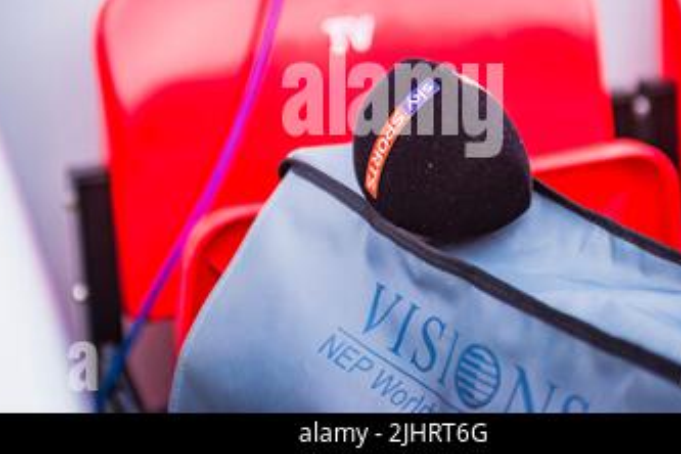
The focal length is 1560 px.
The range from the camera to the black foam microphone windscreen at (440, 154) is 99.1 cm.
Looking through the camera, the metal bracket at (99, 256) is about 135.5 cm away.
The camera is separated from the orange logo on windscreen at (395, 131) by 100.1 cm.
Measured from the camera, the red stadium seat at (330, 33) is 129.3 cm away.
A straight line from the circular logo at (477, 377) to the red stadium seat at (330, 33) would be 43.4 cm long.
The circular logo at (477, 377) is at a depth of 93.8 cm.
